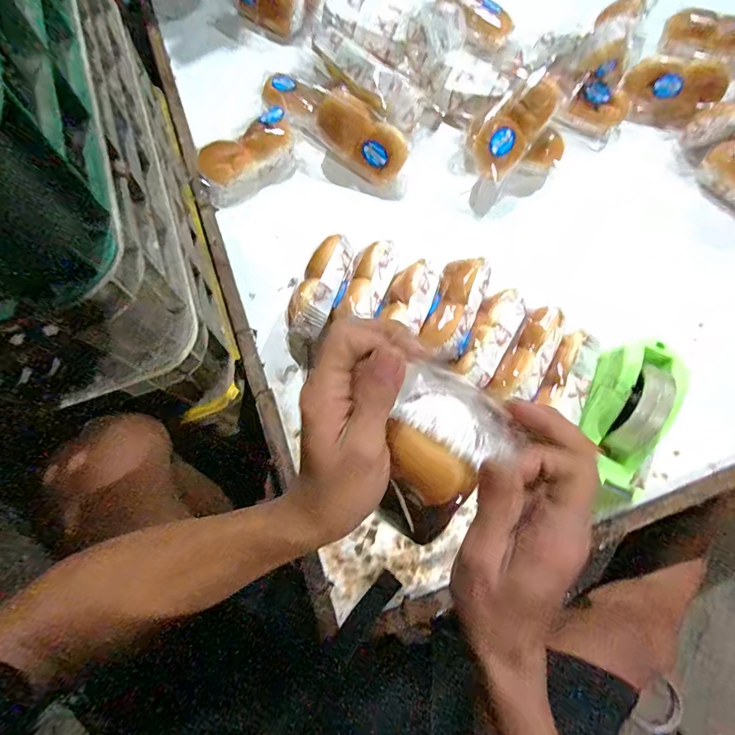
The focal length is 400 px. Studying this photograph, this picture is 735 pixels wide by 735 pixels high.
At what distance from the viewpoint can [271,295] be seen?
56.2 centimetres

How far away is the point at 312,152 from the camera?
2.069 ft

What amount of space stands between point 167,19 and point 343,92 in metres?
0.462

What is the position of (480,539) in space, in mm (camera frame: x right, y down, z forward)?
(61, 92, 217)

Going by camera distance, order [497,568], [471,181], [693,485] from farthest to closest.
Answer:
[471,181] > [693,485] > [497,568]

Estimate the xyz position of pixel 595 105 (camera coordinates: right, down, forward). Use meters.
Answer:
(0.350, -0.401, 0.620)

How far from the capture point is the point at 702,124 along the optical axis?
0.620 m

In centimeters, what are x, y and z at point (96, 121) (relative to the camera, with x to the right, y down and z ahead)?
(-21.5, -19.6, 32.2)

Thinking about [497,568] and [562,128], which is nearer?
[497,568]

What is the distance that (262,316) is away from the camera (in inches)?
21.63

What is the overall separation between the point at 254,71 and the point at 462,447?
839 mm

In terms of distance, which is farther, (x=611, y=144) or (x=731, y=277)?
(x=611, y=144)

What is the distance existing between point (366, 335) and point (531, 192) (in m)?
0.538

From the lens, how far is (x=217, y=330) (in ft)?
1.723

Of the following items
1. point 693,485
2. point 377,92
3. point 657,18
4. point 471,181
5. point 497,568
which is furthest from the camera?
point 657,18

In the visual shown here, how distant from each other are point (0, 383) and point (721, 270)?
2.839ft

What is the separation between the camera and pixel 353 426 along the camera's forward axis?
0.708ft

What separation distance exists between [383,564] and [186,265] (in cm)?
40.3

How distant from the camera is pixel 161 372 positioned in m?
0.393

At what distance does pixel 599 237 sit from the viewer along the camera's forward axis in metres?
0.605

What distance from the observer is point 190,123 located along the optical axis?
0.674 metres

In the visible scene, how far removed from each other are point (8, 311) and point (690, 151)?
90.3cm

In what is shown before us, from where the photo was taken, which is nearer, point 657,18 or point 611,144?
point 611,144
